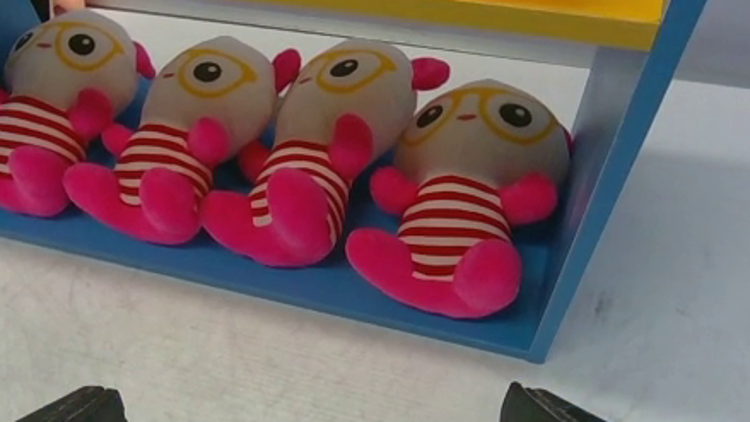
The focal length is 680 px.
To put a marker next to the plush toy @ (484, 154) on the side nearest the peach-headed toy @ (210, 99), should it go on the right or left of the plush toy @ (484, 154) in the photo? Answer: left
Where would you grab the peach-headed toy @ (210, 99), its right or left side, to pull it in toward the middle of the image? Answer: right
